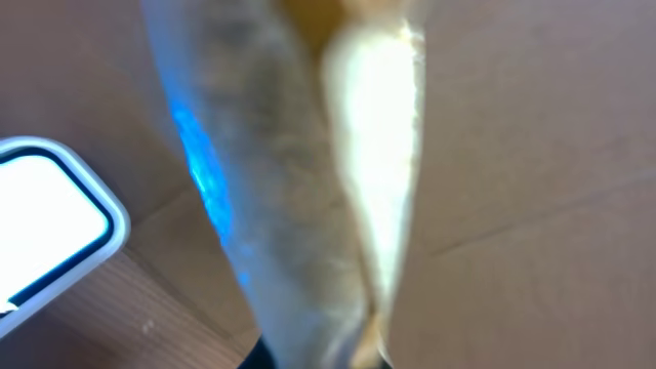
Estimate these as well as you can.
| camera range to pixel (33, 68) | 24cm |
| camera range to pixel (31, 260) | 18cm |
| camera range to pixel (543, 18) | 17cm |
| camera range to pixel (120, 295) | 28cm |
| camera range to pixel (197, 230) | 29cm |
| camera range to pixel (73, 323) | 25cm |
